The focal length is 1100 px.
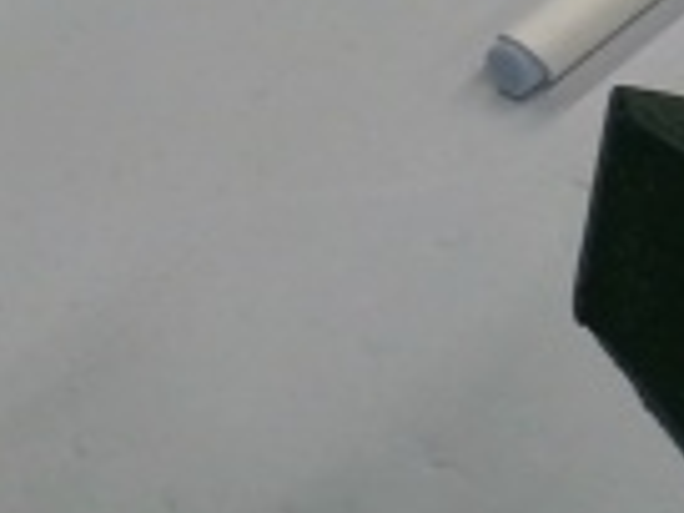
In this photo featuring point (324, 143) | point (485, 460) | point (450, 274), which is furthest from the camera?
point (324, 143)

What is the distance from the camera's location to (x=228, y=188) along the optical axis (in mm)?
201

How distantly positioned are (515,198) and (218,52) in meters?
0.071

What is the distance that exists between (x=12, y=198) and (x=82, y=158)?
0.016m

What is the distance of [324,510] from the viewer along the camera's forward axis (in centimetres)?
16.0

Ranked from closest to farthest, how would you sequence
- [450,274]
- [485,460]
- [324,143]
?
[485,460] → [450,274] → [324,143]

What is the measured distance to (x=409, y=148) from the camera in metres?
0.204

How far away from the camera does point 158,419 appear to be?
0.171 metres

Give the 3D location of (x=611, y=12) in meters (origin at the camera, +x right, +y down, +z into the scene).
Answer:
(0.049, -0.045, 0.212)

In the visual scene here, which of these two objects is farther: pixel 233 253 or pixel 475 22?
pixel 475 22

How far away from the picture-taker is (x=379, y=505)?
0.526ft

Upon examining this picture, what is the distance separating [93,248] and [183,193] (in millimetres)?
20

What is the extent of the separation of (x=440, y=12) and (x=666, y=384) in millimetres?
136

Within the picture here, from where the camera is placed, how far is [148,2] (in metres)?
0.238

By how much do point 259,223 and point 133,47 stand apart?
5.9 centimetres

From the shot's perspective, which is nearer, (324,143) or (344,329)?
(344,329)

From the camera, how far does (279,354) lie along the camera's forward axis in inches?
6.99

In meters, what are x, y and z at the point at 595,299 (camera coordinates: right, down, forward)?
(0.025, 0.004, 0.117)

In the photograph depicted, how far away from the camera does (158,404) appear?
0.567 ft

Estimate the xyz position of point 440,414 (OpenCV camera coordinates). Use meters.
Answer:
(0.014, 0.024, 0.169)

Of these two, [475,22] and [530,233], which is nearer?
[530,233]

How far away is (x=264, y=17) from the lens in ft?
0.759
